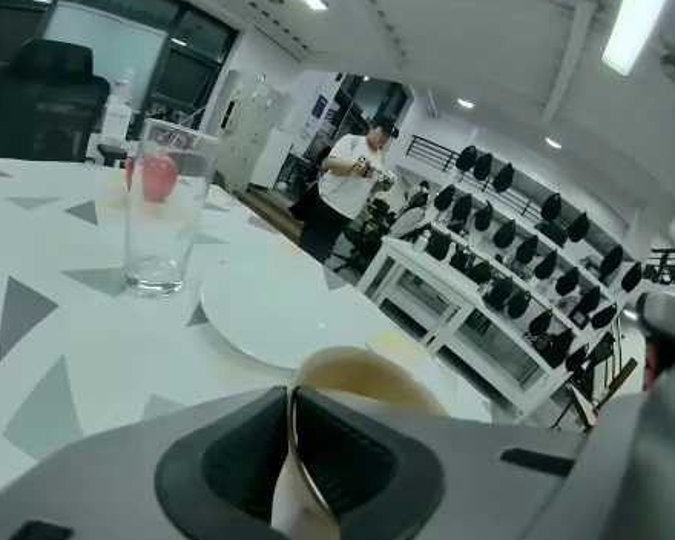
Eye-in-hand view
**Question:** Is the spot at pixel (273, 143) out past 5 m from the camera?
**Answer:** no

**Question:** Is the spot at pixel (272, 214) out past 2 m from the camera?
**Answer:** yes

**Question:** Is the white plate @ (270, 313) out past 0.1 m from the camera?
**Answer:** yes

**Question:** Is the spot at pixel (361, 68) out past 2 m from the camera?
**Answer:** yes

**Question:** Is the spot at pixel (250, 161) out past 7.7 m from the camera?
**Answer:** no

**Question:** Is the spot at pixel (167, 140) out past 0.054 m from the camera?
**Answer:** yes

